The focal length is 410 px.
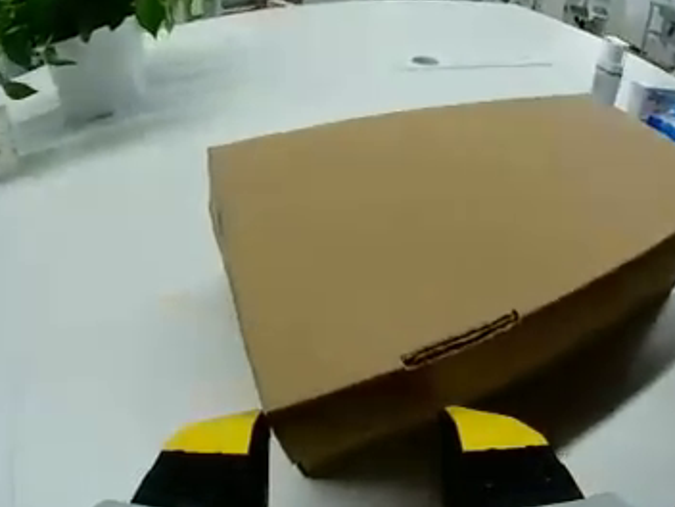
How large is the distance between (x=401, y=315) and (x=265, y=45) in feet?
2.25

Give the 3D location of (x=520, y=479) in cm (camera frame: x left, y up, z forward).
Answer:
(-3.8, -4.9, 7.1)

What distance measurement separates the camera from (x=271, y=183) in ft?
0.54

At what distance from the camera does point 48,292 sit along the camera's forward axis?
9.96 inches

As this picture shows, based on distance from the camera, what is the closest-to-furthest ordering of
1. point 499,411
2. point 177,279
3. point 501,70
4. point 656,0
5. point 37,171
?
point 499,411 → point 177,279 → point 37,171 → point 501,70 → point 656,0

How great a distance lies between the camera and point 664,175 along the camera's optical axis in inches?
6.64

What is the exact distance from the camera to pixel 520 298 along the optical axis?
0.382 feet

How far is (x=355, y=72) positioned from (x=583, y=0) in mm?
4712

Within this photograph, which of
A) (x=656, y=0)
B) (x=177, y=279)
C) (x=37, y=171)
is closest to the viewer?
(x=177, y=279)

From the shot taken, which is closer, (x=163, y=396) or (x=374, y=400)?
(x=374, y=400)

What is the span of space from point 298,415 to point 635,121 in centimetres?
28.0

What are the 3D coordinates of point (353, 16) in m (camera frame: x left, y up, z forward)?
(-0.032, 0.539, 0.812)

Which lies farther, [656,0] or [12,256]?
[656,0]

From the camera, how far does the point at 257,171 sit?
17.3cm

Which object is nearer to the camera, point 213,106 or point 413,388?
point 413,388

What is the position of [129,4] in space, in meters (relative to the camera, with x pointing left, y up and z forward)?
(0.258, 0.295, 0.375)

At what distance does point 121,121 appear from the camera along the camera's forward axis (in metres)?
0.45

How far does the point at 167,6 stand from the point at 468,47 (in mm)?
515

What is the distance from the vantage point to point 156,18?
1.165 feet

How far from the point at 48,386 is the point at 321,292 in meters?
0.21

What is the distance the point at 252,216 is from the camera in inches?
5.98

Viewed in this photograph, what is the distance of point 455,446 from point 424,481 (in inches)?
3.93

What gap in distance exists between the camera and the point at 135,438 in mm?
181
